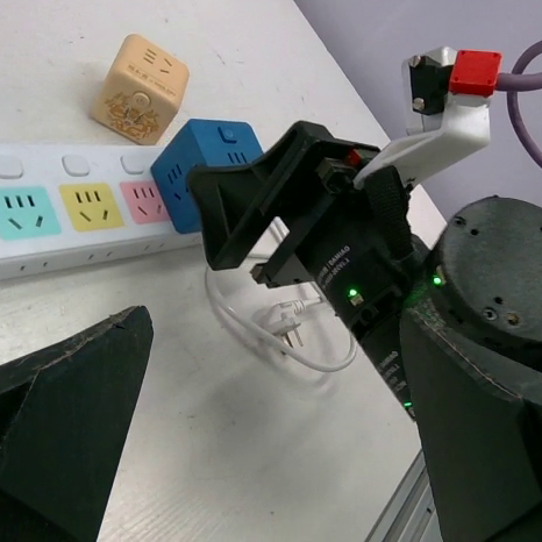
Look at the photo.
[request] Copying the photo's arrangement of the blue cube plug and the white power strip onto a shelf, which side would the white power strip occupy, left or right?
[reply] Left
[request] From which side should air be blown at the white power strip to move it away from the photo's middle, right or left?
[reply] Right
